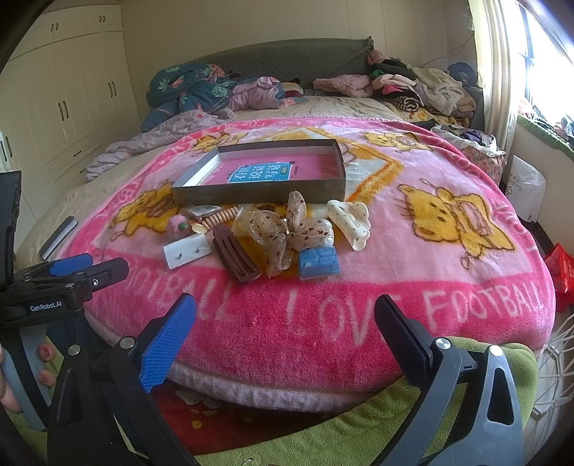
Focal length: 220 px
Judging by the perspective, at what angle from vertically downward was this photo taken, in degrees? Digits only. 47
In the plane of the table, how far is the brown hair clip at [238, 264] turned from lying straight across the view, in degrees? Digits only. 54
